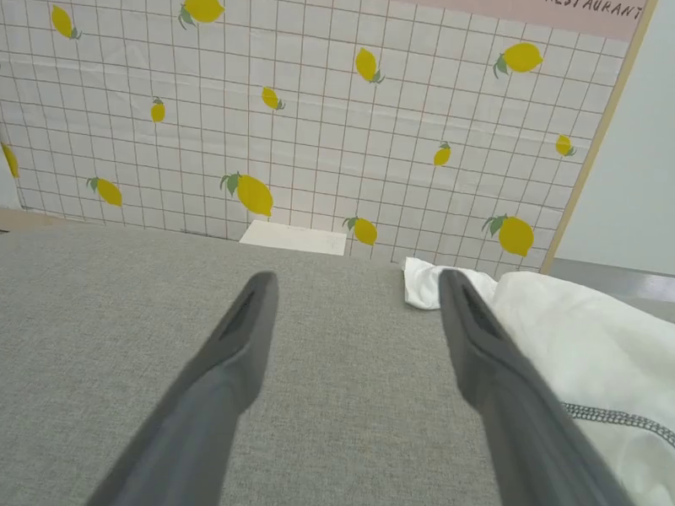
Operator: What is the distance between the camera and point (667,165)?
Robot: 1.011 m
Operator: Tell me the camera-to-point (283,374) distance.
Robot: 0.267 m
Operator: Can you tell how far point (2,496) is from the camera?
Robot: 0.186 m
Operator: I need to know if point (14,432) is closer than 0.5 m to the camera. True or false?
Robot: true
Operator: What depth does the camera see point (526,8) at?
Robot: 0.721 m
